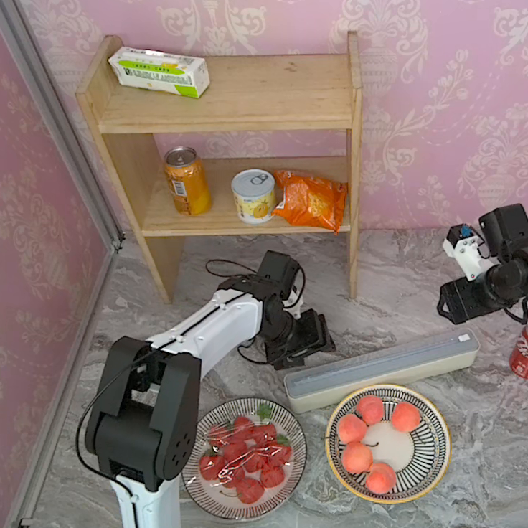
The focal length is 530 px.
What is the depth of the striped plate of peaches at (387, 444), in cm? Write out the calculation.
Opposite edges: (343, 488), (431, 400)
Actual span ≈ 21.0 cm
Span in the image = √((431 − 343)² + (488 − 400)²) = 124 px
Depth = focal length × actual span ÷ span in the image = 530 × 21.0 ÷ 124 = 89.8 cm
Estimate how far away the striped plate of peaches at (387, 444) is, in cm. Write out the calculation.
Opposite edges: (343, 400), (431, 488)
Actual span ≈ 20.2 cm
Span in the image = √((431 − 343)² + (488 − 400)²) = 124 px
Depth = focal length × actual span ÷ span in the image = 530 × 20.2 ÷ 124 = 86.3 cm
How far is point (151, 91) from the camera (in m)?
0.832
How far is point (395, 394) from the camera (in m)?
0.942
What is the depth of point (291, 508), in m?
0.850
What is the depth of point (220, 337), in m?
0.615
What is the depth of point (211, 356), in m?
0.605
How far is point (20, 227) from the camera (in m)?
0.923
